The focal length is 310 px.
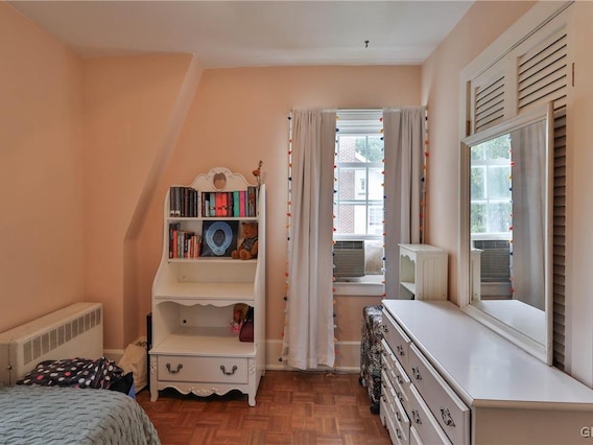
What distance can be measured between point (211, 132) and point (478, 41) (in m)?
2.01

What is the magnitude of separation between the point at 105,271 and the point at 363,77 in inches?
106

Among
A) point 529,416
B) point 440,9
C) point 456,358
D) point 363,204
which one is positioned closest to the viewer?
point 529,416

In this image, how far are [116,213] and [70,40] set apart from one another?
1297mm

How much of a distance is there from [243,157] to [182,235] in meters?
0.85

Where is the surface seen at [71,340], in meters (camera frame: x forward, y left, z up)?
(2.08, 1.54, -0.80)

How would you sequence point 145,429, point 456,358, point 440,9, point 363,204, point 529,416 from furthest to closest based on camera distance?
point 363,204
point 440,9
point 145,429
point 456,358
point 529,416

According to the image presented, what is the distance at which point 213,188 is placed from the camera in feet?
8.54

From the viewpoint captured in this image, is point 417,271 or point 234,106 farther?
point 234,106

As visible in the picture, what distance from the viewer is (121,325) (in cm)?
252

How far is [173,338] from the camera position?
8.23ft

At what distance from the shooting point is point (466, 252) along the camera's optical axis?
187 centimetres

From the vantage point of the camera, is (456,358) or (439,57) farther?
(439,57)

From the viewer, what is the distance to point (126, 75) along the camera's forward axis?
2461 millimetres

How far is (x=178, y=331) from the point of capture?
8.73 feet

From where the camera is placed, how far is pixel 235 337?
2.57 meters

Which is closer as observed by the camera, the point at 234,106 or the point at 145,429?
the point at 145,429

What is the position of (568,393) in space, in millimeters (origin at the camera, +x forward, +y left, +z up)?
(1038, -864, -544)

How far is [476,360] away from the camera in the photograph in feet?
4.09

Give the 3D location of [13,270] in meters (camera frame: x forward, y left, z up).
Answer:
(1.86, 1.75, -0.29)

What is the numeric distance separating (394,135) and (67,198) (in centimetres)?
263

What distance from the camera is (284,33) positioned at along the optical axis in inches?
86.9

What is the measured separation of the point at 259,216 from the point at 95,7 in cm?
169
